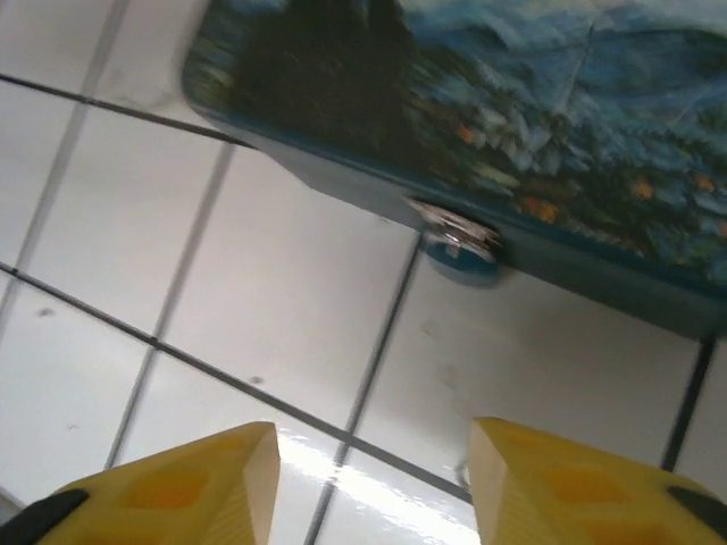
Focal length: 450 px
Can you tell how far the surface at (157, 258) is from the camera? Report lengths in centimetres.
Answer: The surface at (157, 258) sits about 20.9 cm away.
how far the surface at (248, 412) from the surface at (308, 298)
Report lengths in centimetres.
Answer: I'd say 5.3 cm.
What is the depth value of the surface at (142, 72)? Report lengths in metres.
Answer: I'd estimate 0.227 m.
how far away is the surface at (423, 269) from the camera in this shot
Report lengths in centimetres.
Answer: About 17.1 cm.
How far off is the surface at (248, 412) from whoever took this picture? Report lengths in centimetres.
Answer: Depth: 18.4 cm.
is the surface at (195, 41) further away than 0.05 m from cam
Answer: Yep
